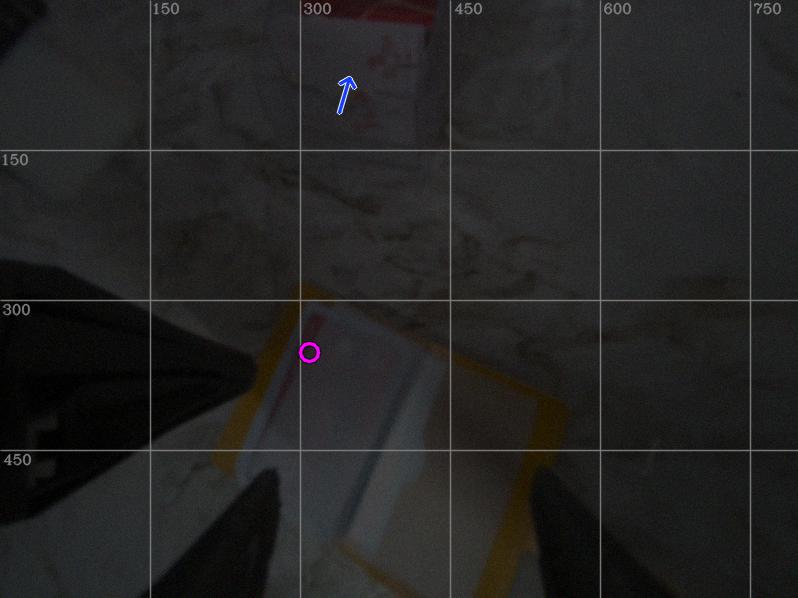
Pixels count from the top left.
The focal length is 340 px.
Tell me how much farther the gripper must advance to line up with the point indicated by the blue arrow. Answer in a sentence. The along-axis distance from the fingertips to the point indicated by the blue arrow works out to 15.9 cm.
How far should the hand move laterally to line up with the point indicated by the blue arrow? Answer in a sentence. The lateral shift required before the jaws line up with the point indicated by the blue arrow is 2.9 cm to the left.
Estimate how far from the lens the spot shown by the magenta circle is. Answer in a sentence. The distance between the lens and the spot shown by the magenta circle is 17.8 cm.
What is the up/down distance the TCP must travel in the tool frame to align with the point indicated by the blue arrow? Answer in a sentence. In the tool frame, the up-or-down offset from the tool line to the point indicated by the blue arrow is 10.5 cm up.
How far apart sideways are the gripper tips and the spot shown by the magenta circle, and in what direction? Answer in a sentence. Laterally, the spot shown by the magenta circle lies away from the gripper tips by 4.9 cm to the left.
